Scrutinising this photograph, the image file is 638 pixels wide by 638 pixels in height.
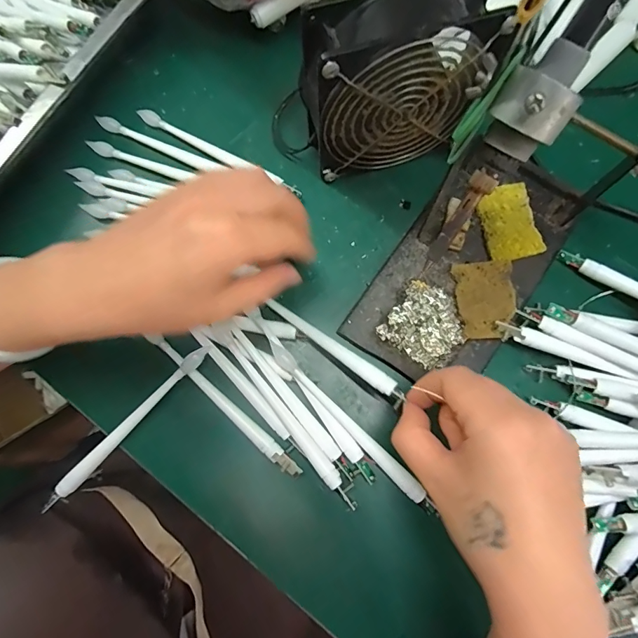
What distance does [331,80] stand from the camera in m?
0.236

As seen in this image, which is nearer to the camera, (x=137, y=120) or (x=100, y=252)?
(x=100, y=252)

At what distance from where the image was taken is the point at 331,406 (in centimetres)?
28.4

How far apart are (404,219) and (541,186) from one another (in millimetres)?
106

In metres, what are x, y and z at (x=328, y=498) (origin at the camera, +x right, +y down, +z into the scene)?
(0.007, 0.134, 0.307)

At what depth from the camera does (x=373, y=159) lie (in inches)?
12.68

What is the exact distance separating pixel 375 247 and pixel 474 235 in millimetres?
74

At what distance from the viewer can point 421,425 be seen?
23.6 centimetres

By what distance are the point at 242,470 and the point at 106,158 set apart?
0.898 ft

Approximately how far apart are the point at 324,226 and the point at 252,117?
0.117m

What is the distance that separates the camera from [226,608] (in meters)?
0.368

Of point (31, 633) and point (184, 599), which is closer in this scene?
point (31, 633)

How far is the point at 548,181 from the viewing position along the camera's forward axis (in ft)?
1.040

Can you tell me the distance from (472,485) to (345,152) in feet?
0.767

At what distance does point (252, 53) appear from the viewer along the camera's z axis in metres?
0.358

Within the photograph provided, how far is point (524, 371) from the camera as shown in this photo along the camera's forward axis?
0.981 ft

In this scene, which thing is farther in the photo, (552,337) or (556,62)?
(552,337)

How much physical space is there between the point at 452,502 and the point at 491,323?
13.4 centimetres

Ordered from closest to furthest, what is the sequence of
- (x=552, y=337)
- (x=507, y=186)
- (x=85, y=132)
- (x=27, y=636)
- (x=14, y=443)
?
(x=27, y=636) → (x=552, y=337) → (x=507, y=186) → (x=85, y=132) → (x=14, y=443)

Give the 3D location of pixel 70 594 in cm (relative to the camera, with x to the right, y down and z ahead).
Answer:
(-13.7, 15.2, 22.7)

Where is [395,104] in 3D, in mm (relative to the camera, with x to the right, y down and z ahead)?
(49, -138, 267)

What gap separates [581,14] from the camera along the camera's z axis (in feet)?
0.530

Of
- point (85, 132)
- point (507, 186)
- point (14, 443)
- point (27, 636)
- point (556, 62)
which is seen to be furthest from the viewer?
point (14, 443)
